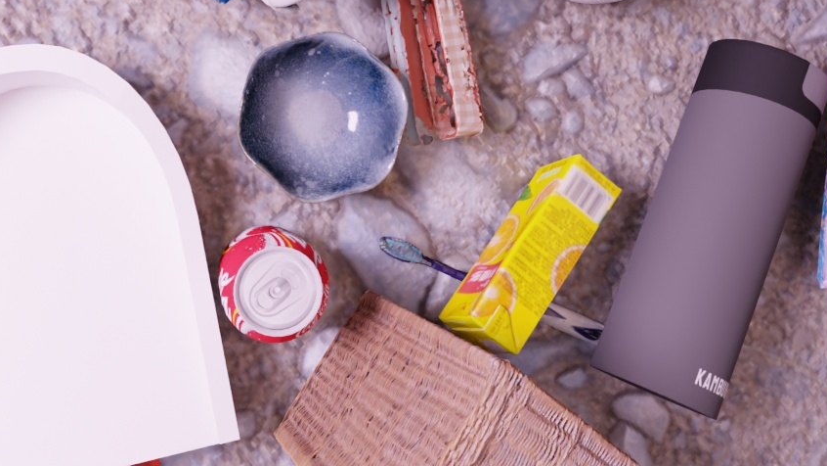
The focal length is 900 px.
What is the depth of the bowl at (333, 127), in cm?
59.2
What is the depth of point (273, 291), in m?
0.53
